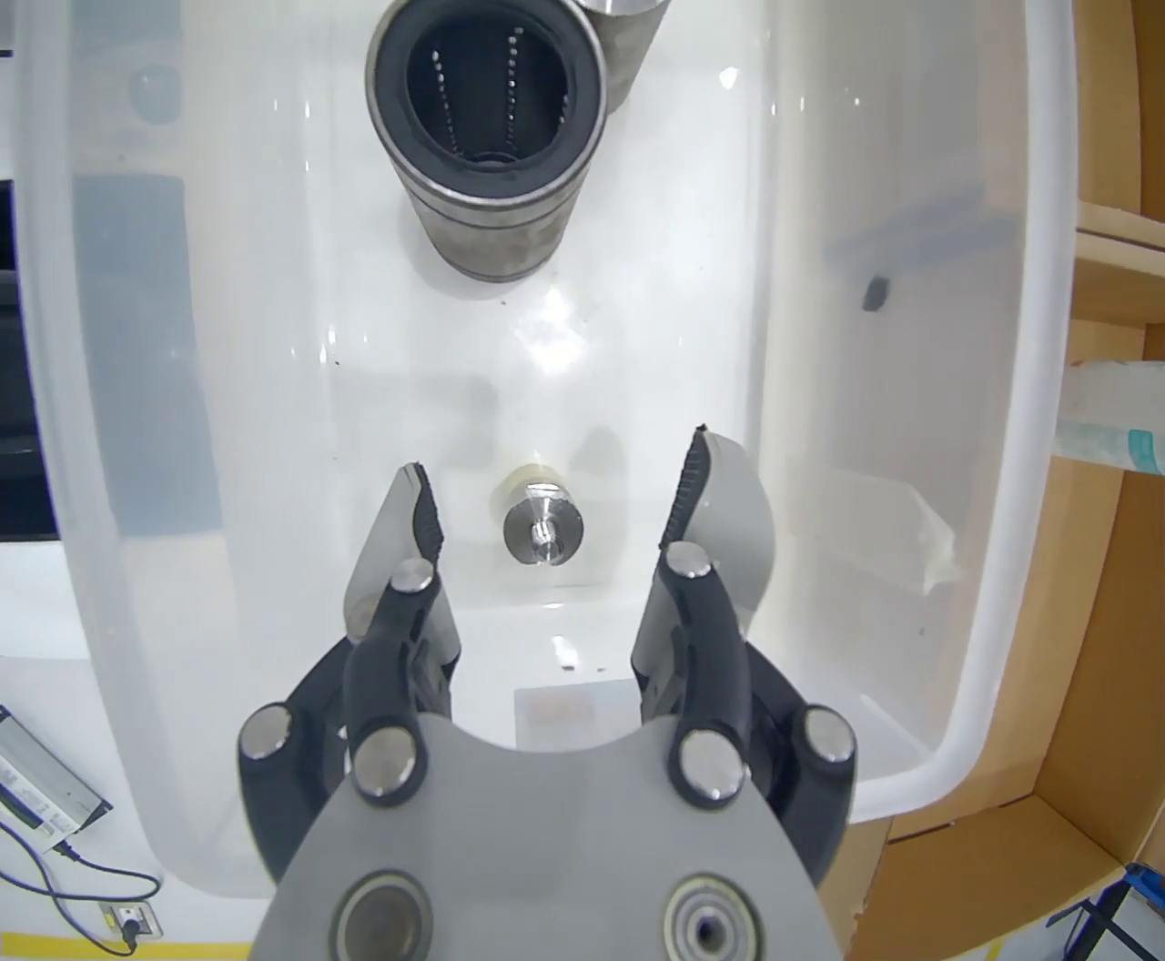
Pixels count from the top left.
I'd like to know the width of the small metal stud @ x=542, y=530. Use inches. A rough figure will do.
Somewhere near 1 in.
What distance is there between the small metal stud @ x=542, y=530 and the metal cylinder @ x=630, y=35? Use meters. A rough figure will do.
0.14 m
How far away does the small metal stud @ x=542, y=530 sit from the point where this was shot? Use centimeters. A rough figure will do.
Around 13 cm.
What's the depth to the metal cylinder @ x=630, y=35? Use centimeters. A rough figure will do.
Somewhere near 11 cm.
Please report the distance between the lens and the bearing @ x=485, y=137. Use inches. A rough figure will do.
I'd say 5 in.
